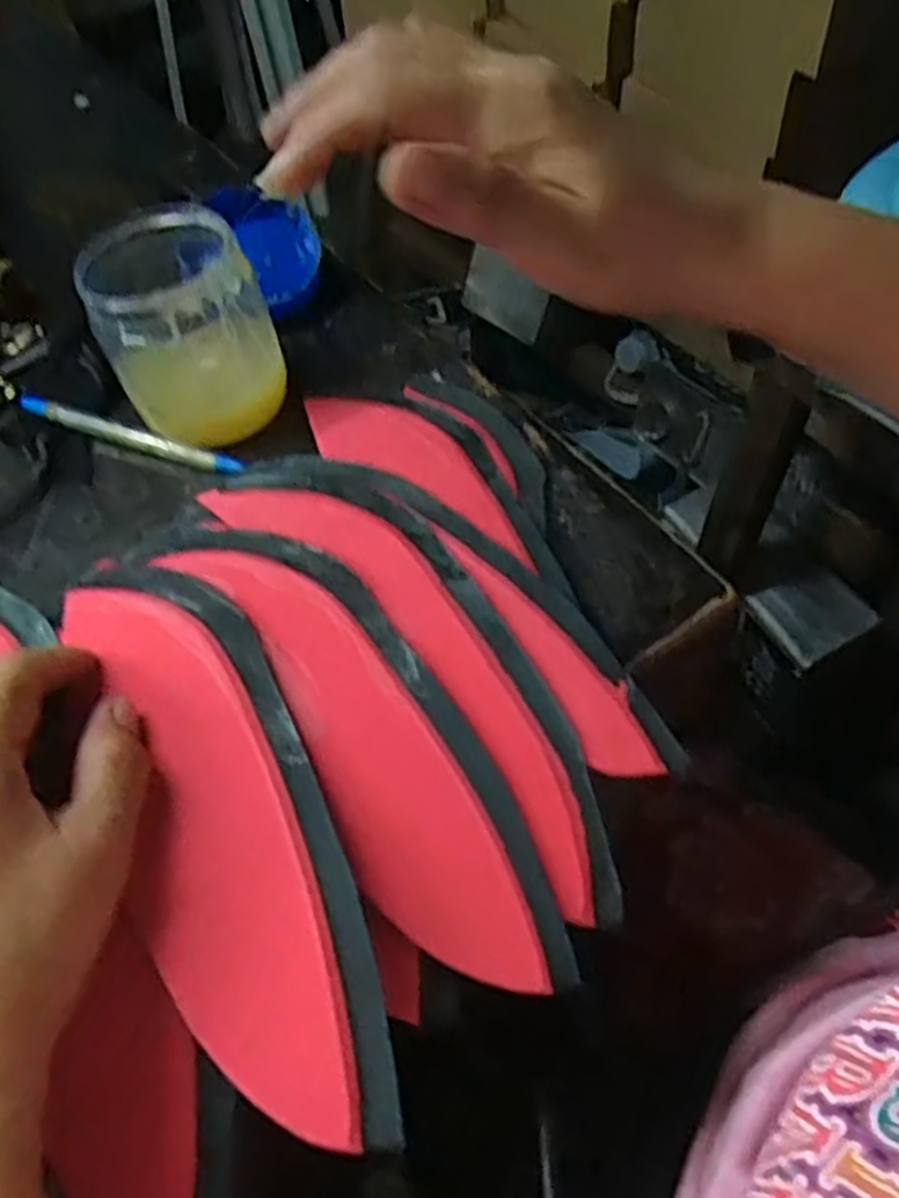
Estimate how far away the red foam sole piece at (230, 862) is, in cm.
28.1
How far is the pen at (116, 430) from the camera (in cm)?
42.9
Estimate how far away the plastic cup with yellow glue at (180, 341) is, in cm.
40.6
